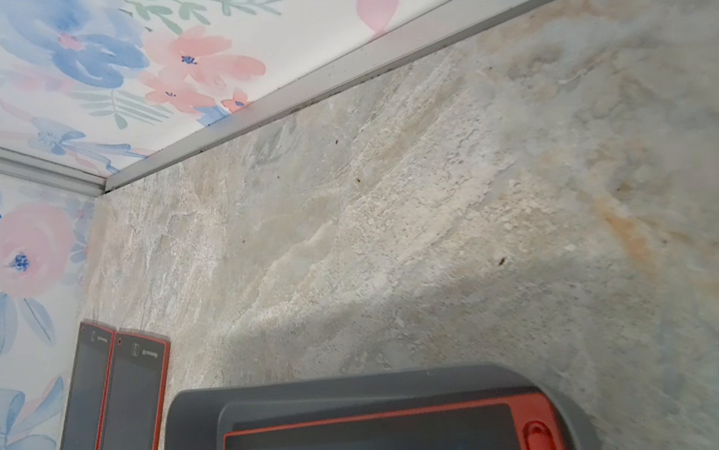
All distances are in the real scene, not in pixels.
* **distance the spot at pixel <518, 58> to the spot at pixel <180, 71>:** 11.1 inches
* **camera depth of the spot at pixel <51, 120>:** 19.2 inches
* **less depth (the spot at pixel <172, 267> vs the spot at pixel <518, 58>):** the spot at pixel <518, 58>
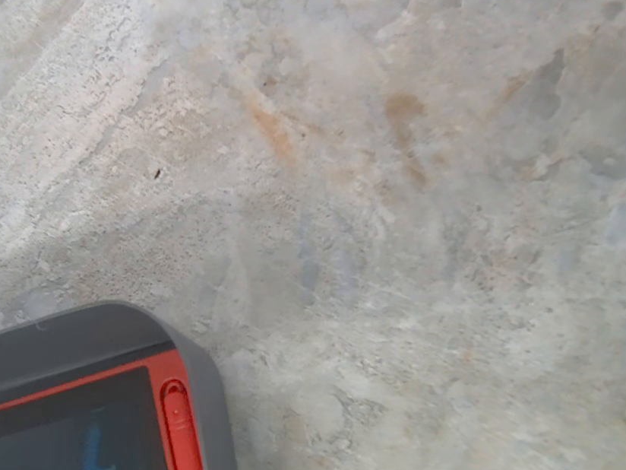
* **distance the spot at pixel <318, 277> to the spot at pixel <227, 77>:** 3.1 inches
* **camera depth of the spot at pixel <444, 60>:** 7.2 inches
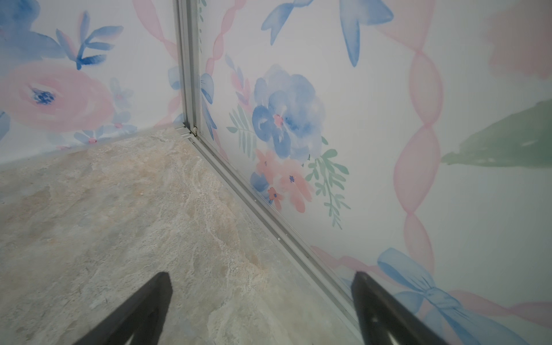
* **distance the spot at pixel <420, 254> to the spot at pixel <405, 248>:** 0.6 inches
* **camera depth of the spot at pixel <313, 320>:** 10.9 inches
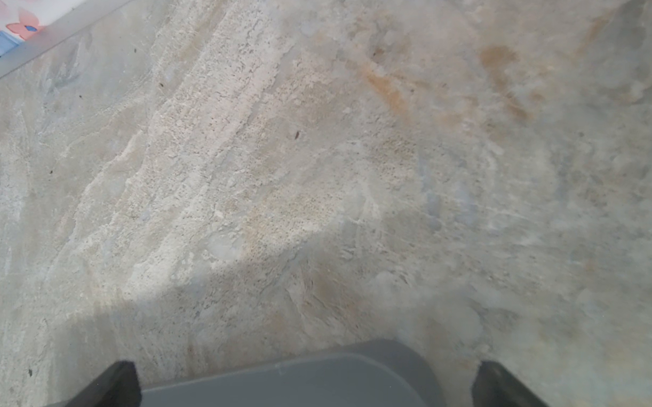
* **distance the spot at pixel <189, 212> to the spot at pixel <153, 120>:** 2.4 inches
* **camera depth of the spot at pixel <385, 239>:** 6.0 inches
